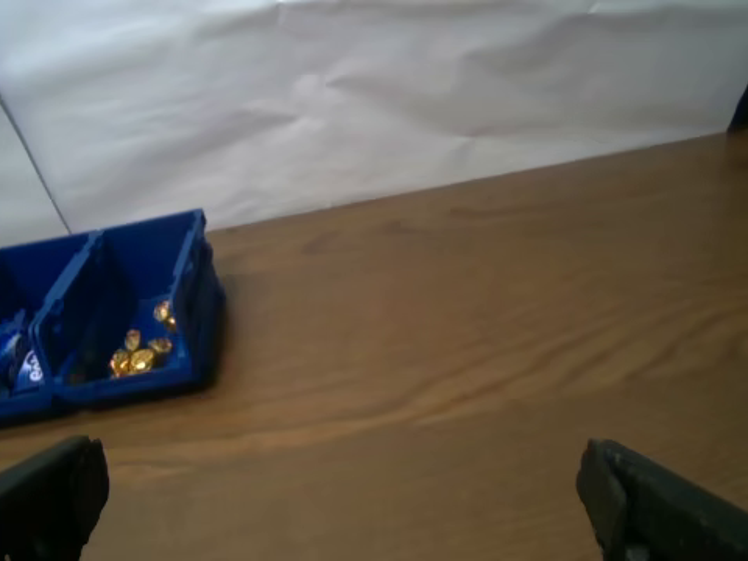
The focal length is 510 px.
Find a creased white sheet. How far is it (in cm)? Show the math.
Position in the image: (254, 109)
Edges: (16, 115), (730, 115)
Apparent size = 730 - 16 = 714 px
Actual size ≈ 78.2 cm
Distance = focal length · actual size / apparent size = 510 · 78.2 / 714 = 55.9 cm
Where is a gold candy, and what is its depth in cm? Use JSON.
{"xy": [134, 337], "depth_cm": 41.9}
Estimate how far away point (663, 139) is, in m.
0.595
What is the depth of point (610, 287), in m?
0.404
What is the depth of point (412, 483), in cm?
28.8
